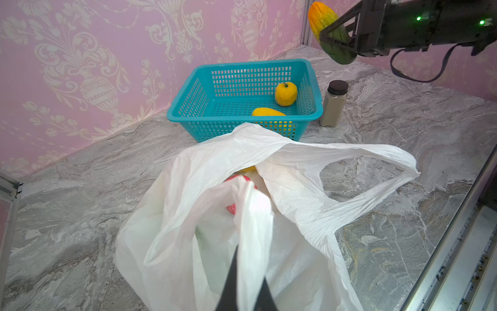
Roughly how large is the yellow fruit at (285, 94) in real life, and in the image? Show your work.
Actual size ≈ 6.6 cm
Edges: (274, 94), (297, 94)
Size in the image = 297 − 274 = 23 px
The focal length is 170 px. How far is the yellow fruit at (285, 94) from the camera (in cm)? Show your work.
Distance = focal length × actual size ÷ size in the image = 170 × 6.6 ÷ 23 = 48.8 cm
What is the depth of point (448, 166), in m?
0.367
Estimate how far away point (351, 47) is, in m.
0.294
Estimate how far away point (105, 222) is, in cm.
36.9
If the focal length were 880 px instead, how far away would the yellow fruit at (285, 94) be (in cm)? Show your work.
Distance = focal length × actual size ÷ size in the image = 880 × 6.6 ÷ 23 = 252.5 cm
